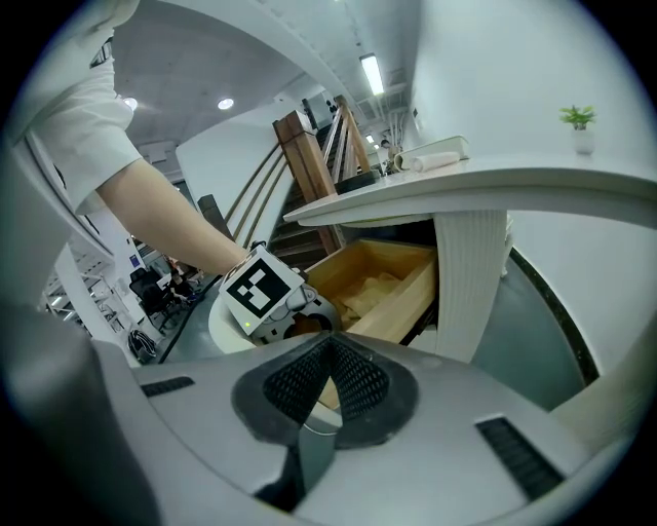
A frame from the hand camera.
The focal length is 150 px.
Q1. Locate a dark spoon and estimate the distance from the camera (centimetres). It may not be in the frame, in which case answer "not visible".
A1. not visible

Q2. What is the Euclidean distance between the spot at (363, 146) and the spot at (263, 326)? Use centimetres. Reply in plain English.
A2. The segment joining the spot at (363, 146) and the spot at (263, 326) has a length of 314.7 cm.

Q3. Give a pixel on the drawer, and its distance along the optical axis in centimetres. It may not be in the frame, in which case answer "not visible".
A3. (379, 268), 39.4 cm

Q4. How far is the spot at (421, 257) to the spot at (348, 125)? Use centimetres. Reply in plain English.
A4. The 3D distance between the spot at (421, 257) and the spot at (348, 125) comes to 293.3 cm.

